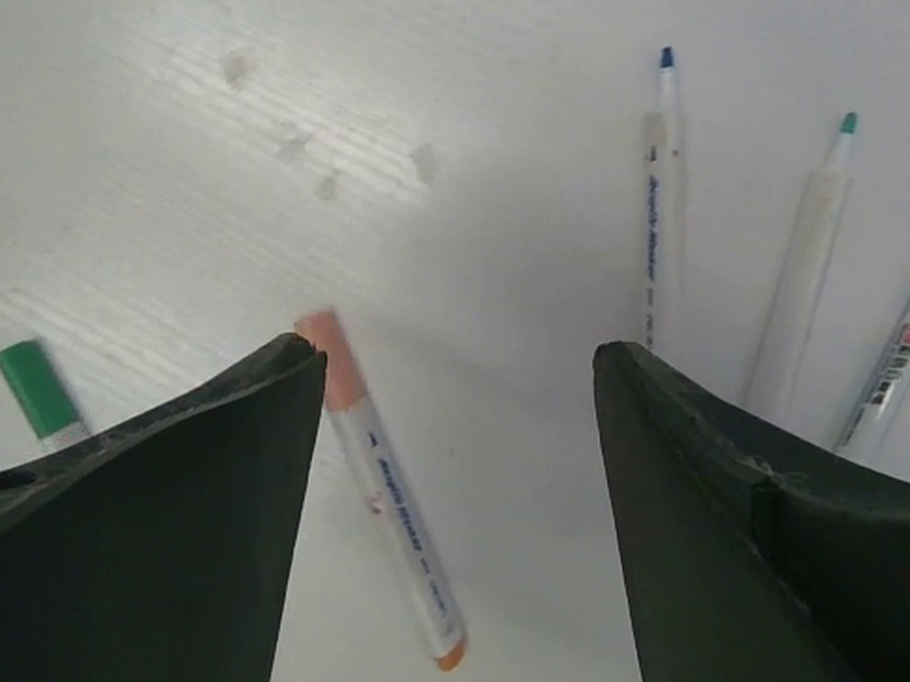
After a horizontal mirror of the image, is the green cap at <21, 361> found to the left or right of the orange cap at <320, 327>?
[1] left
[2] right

2

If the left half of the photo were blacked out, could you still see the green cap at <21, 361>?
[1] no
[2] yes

1

